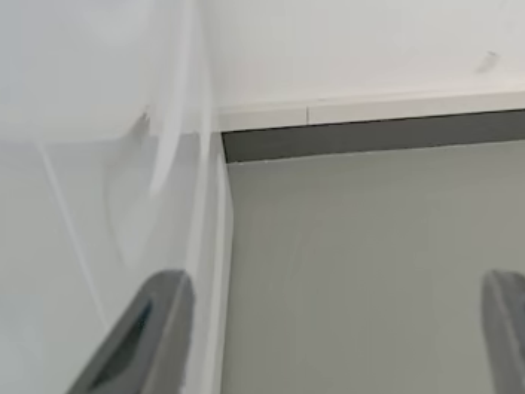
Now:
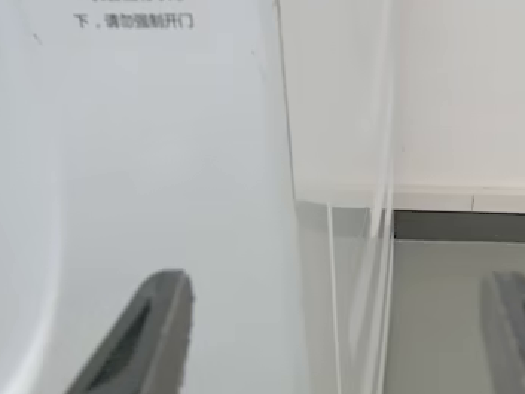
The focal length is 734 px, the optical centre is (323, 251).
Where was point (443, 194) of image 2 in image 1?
[277, 110]
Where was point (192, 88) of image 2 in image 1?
out of view
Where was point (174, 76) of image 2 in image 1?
out of view
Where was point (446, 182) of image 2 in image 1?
[277, 98]
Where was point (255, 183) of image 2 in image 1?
out of view
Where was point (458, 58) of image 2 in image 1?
out of view
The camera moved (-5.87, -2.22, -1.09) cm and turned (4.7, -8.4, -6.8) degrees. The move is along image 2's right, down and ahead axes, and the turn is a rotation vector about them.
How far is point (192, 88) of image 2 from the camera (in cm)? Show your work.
Match in image 1: out of view, so can't triangulate
Depth by eye ≈ 18.7 cm
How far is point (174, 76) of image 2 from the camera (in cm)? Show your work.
Match in image 1: out of view, so can't triangulate
Depth by eye ≈ 18.5 cm
